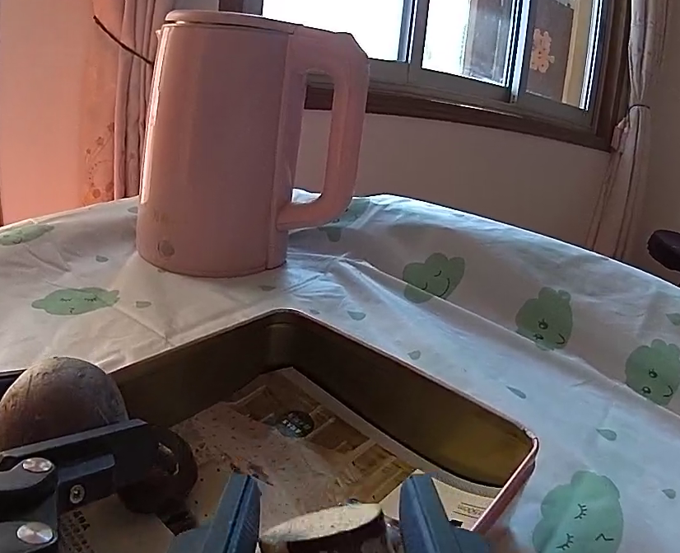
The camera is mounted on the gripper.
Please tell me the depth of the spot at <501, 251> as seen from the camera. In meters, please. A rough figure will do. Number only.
0.40
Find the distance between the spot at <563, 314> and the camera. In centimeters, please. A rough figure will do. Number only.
35
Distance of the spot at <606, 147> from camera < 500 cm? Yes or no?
Yes.
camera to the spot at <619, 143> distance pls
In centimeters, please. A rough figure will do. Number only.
198
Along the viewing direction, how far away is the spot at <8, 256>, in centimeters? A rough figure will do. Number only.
36
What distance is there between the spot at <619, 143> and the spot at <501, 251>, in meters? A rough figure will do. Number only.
2.03
